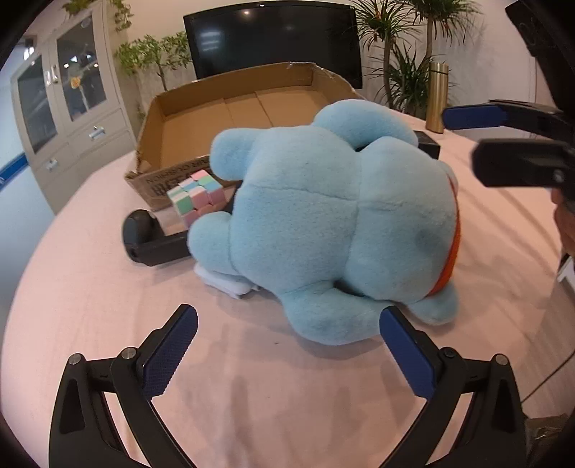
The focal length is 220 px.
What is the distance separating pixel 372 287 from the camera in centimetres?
12.4

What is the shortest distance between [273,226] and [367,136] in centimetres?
9.2

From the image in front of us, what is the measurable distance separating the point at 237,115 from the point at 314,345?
0.469m

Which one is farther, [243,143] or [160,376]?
[243,143]

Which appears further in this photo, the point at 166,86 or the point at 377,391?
the point at 166,86

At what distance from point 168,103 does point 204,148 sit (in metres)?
0.210

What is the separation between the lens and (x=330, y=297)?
0.130 m

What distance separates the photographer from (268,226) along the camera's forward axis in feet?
0.404

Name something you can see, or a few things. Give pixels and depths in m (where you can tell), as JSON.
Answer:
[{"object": "empty cardboard box", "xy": [201, 118]}, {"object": "pastel puzzle cube", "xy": [196, 196], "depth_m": 0.205}, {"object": "black handle-shaped gadget", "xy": [143, 234], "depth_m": 0.204}]

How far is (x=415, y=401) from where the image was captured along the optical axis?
0.331 feet

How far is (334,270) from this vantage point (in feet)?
0.424

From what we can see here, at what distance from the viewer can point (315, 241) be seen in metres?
0.121

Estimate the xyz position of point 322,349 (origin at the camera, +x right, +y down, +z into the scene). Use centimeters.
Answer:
(2.6, 7.9, 14.4)

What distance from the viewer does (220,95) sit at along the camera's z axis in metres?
0.452

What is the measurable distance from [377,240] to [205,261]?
114 mm

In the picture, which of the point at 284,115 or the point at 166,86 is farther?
the point at 166,86

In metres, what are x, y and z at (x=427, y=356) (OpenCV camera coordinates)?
(0.053, 0.044, 0.062)

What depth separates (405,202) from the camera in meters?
0.107
